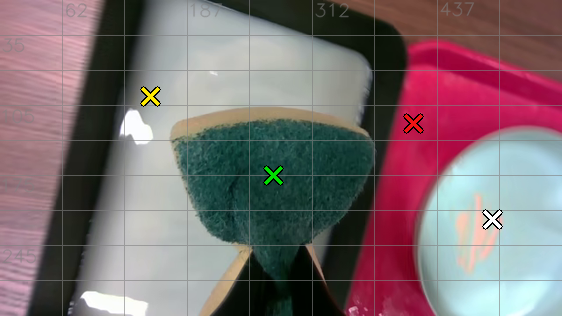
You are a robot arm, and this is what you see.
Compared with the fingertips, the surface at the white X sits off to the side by 19cm to the right.
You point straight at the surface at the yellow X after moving 9cm to the left and 2cm up.
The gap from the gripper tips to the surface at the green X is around 3cm.
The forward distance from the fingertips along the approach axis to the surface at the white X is 13cm.
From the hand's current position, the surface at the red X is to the right.
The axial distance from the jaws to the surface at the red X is 15cm.
